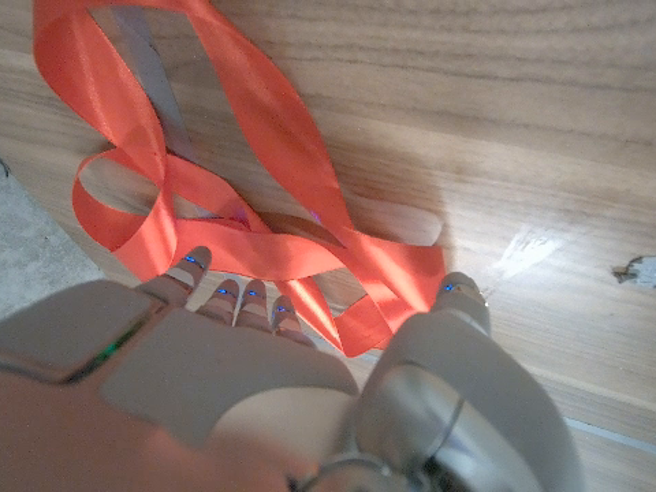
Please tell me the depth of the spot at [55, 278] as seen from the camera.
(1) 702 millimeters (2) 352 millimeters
(2)
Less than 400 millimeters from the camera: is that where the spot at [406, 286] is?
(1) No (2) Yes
(2)
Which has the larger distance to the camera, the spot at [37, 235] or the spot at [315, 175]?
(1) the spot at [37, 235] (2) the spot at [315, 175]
(1)
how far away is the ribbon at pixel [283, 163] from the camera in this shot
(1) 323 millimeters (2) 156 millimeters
(2)
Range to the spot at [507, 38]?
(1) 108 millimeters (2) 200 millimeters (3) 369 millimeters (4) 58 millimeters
(1)
